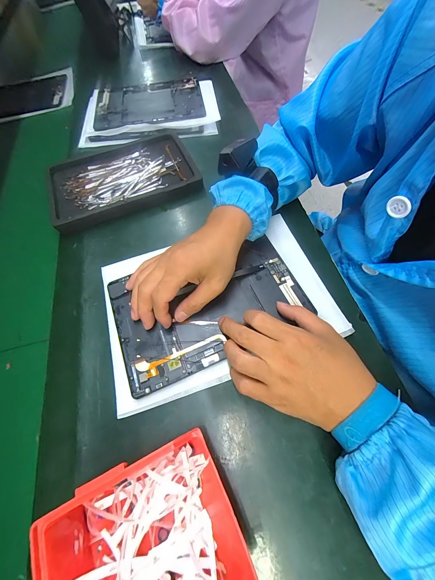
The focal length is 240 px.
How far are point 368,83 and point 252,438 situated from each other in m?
0.39

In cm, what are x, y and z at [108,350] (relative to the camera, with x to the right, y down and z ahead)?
(-13.6, 7.3, 30.2)

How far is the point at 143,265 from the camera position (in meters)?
0.31

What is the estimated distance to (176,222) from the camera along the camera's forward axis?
375 mm

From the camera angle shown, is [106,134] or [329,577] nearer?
[329,577]

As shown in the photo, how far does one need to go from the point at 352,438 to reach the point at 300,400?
0.05 meters

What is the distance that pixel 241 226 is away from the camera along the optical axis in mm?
297

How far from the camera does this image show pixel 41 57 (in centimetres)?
80.5

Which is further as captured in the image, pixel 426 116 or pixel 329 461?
pixel 329 461

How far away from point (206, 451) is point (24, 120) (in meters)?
0.79

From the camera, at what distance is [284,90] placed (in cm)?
79.8

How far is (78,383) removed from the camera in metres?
0.28

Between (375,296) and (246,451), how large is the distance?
0.23 m

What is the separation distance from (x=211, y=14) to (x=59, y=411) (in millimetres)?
836

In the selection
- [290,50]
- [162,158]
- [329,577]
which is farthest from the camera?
[290,50]

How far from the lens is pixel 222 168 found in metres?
0.30

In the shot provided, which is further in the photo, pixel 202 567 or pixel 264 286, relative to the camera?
pixel 264 286

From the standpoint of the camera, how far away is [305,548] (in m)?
0.23

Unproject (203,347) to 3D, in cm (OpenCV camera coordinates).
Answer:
(-1.8, 6.6, 29.4)

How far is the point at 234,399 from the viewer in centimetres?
27.4

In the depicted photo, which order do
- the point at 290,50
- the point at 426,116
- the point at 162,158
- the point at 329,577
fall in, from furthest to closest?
the point at 290,50, the point at 162,158, the point at 329,577, the point at 426,116

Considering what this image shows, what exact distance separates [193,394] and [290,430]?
0.348ft

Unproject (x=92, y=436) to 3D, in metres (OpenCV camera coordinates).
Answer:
(-0.130, 0.150, 0.261)
